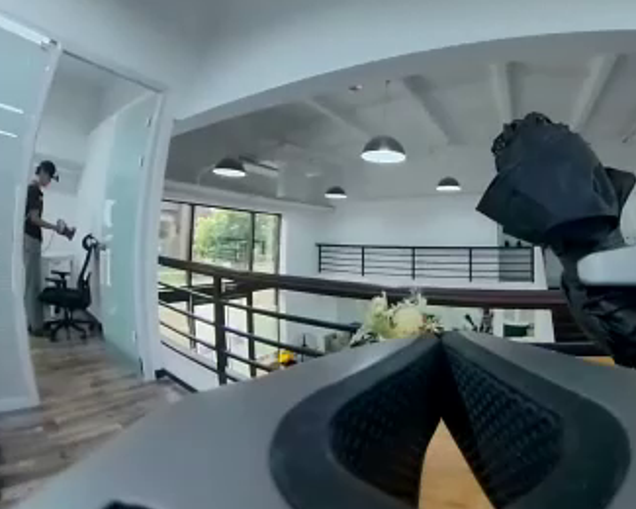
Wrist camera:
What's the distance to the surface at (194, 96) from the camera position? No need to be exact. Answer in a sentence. In this image, the depth of the surface at (194, 96) is roughly 93 in.
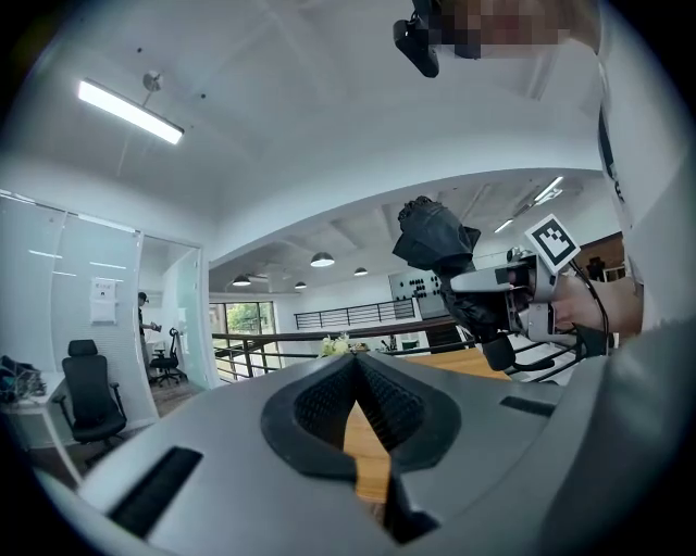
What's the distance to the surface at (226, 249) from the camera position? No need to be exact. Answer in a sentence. In this image, the depth of the surface at (226, 249) is roughly 80 in.
